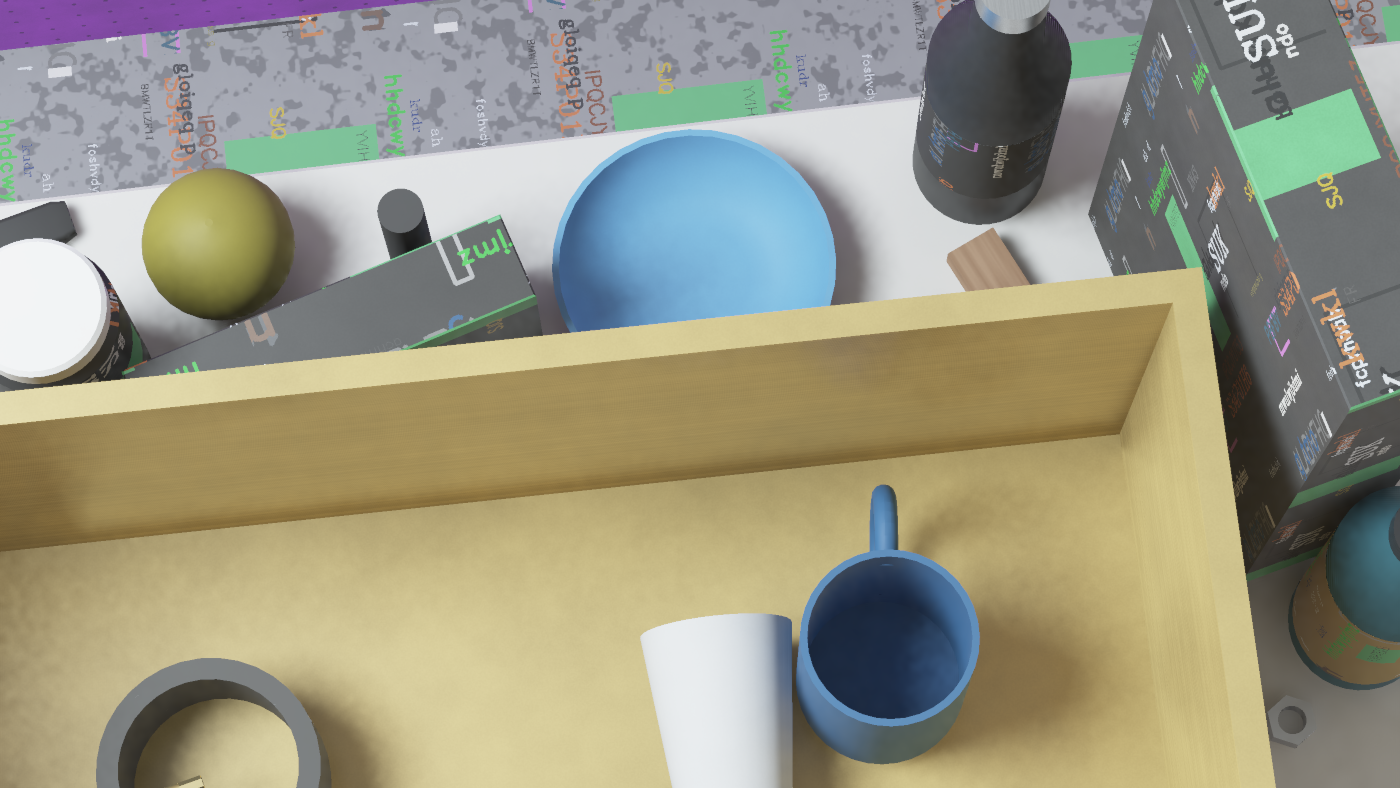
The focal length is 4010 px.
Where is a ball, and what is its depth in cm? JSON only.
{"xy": [218, 244], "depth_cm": 172.0}
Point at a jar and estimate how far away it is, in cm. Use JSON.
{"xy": [60, 319], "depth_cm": 164.2}
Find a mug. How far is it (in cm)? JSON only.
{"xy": [885, 648], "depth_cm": 173.5}
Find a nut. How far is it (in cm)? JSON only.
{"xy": [1301, 710], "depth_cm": 172.5}
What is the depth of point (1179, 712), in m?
1.658
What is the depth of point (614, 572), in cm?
174.8
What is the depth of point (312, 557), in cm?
175.0
